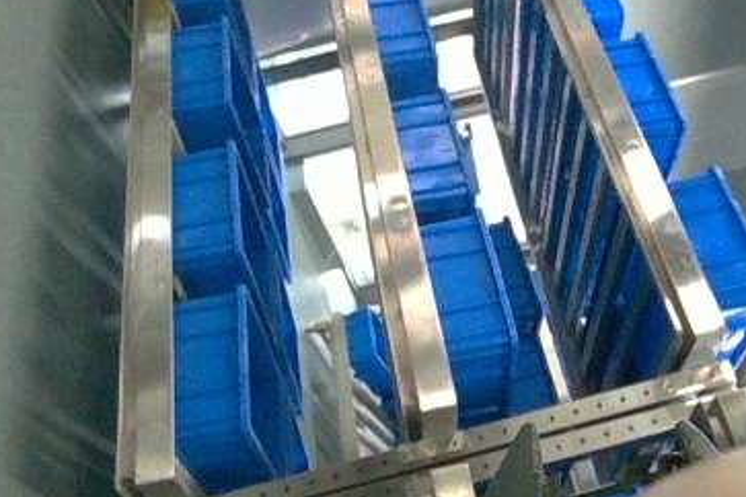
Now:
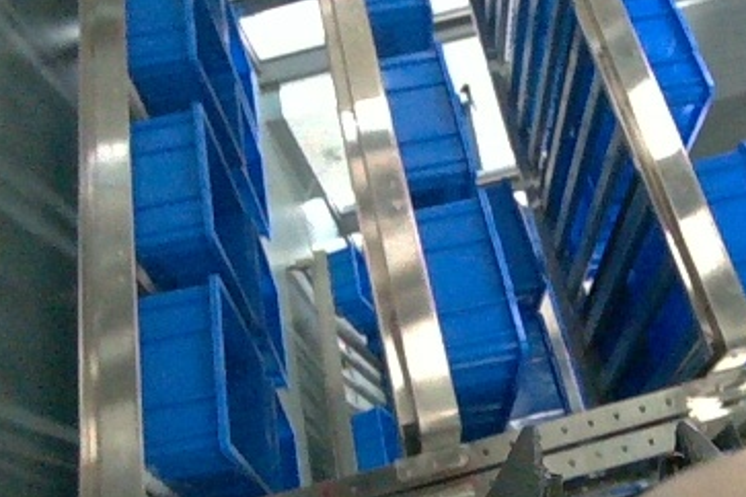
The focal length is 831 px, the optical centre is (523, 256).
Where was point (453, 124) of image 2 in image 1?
[455, 154]
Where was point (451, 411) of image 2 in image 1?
[449, 399]
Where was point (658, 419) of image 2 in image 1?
[637, 408]
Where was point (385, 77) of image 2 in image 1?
[396, 116]
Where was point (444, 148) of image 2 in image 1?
[448, 175]
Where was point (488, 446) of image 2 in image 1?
[482, 433]
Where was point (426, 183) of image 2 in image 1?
[430, 205]
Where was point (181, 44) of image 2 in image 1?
[219, 92]
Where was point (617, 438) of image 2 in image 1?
[600, 425]
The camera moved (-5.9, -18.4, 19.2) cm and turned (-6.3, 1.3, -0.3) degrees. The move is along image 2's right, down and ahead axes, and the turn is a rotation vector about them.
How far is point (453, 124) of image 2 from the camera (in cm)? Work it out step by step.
Match in image 1: (455, 154)
Lens distortion: small
Corrected for the turn = (455, 154) rotated by (6.3, -1.3, 0.3) degrees = (435, 59)
Parallax in y = 59 − 124 = -65 px
Pixels from centre = 59 − 256 = -197 px
Depth = (focal length × move down − pixels from centre × move ahead) / parallax = (831 × (-18.4) − (-197) × 19.2) / (-65) = (-15290.4 − (-3782.4)) / (-65) = -11508 / (-65) = 177.0 cm
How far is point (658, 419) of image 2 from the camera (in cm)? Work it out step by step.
Match in image 1: (637, 408)
Lens distortion: small
Corrected for the turn = (637, 408) rotated by (6.3, -1.3, 0.3) degrees = (616, 315)
Parallax in y = 315 − 419 = -104 px
Pixels from centre = 315 − 256 = 59 px
Depth = (focal length × move down − pixels from centre × move ahead) / parallax = (831 × (-18.4) − 59 × 19.2) / (-104) = (-15290.4 − 1132.8) / (-104) = -16423.2 / (-104) = 157.9 cm
